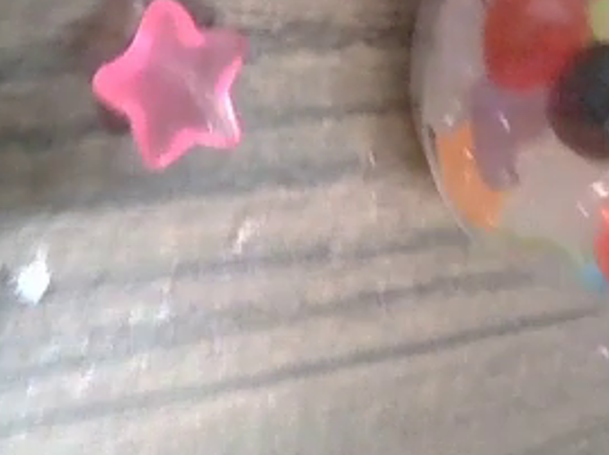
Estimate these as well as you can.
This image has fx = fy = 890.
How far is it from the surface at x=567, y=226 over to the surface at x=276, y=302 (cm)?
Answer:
4.6 cm
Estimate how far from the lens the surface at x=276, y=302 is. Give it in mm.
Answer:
140 mm
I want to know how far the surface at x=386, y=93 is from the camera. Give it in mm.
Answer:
140 mm
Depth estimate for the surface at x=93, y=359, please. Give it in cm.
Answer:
12.4 cm
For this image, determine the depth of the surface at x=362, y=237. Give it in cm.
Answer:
14.6 cm
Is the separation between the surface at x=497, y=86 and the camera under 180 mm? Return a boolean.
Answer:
True
